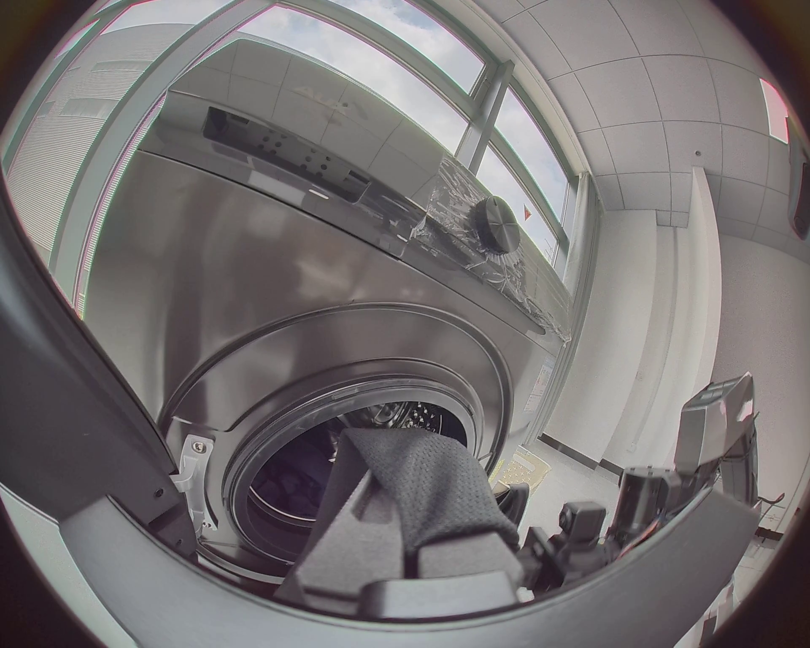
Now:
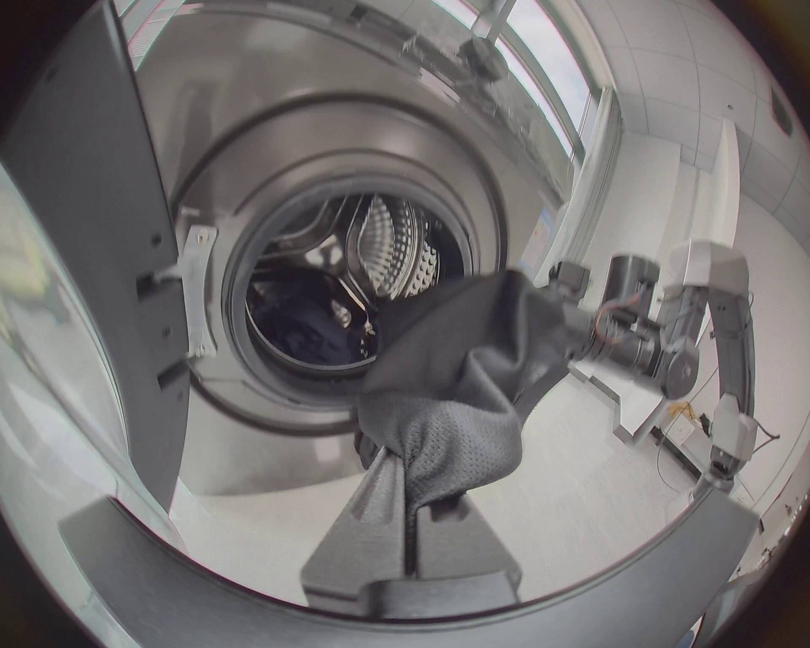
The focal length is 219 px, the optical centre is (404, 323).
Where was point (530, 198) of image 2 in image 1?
[533, 355]
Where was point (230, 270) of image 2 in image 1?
[229, 474]
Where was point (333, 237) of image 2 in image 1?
hidden
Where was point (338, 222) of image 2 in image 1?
hidden
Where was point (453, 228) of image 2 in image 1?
[457, 411]
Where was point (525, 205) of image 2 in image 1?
[527, 364]
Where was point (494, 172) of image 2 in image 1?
[498, 349]
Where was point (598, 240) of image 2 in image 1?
[591, 324]
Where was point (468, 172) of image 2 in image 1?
[473, 355]
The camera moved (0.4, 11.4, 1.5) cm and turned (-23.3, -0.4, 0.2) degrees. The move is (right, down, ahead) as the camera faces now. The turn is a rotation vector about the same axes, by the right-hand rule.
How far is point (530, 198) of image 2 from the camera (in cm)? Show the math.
Same point in image 1: (533, 355)
Lens distortion: too large to triangulate
Depth by eye: about 27.4 cm
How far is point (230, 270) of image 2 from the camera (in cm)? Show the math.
Same point in image 1: (229, 474)
Lens distortion: too large to triangulate
Depth by eye: about 15.6 cm
